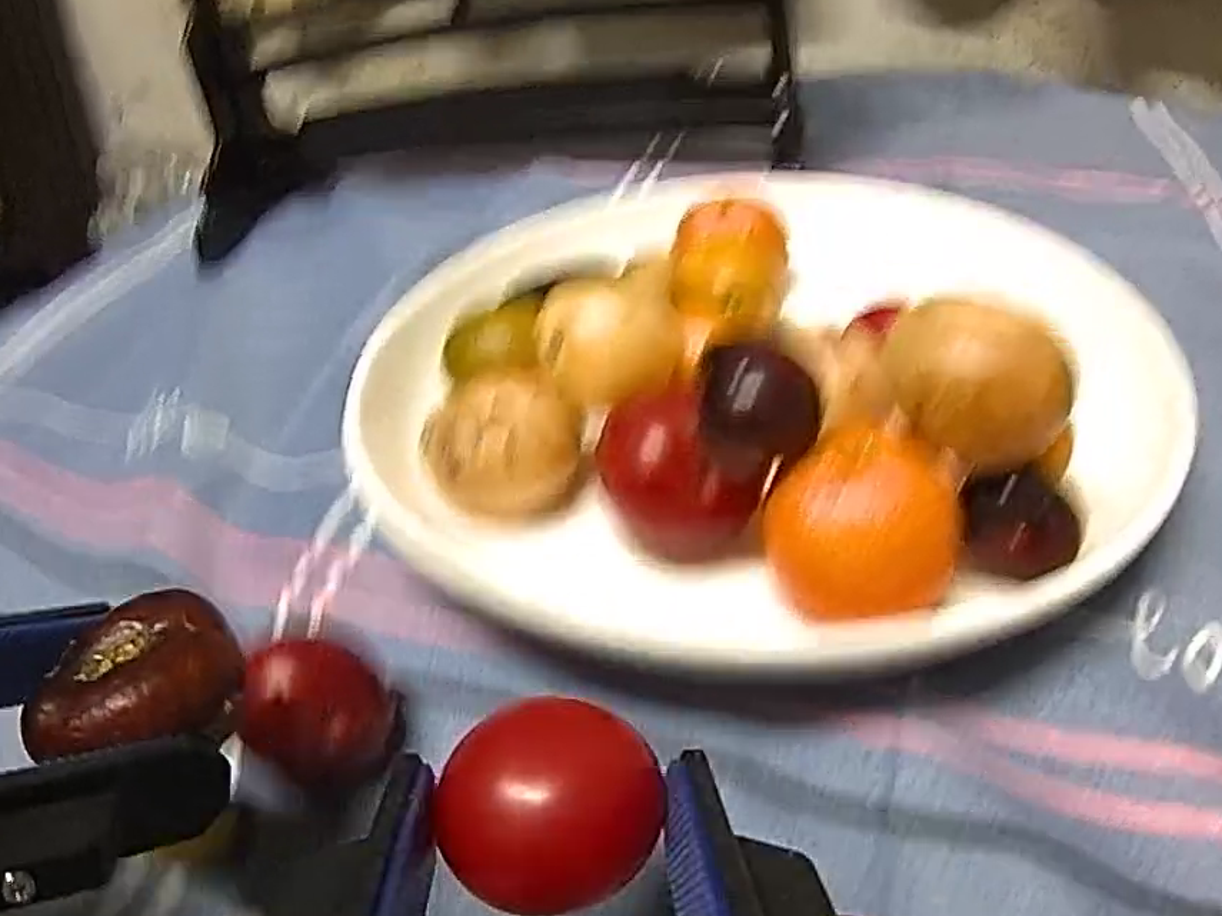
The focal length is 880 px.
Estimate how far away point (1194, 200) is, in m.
0.316
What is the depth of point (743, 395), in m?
0.182
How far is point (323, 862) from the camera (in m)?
0.093
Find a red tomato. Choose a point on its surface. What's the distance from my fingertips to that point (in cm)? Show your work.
Where the fingertips would meet: pixel (562, 797), depth ≈ 12.9 cm
Red tomato: pixel (549, 806), depth ≈ 11.1 cm
Ahead = object depth - fingertip depth = 11.1 - 12.9 = -1.8 cm
Right of the fingertips ≈ -0.2 cm
Down from the fingertips ≈ -0.4 cm
Distance = √(ahead² + right² + down²) = √((-1.8)² + (-0.2)² + (-0.4)²) = 1.9 cm
